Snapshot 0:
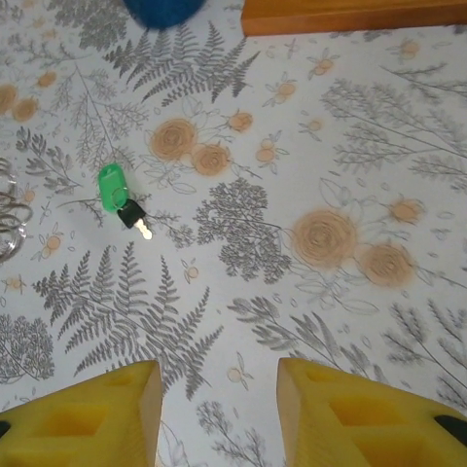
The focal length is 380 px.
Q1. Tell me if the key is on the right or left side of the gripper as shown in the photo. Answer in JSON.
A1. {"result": "left"}

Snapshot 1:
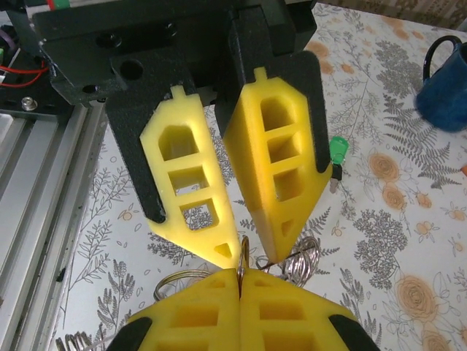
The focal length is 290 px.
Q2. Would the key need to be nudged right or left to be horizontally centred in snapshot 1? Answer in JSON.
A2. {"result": "left"}

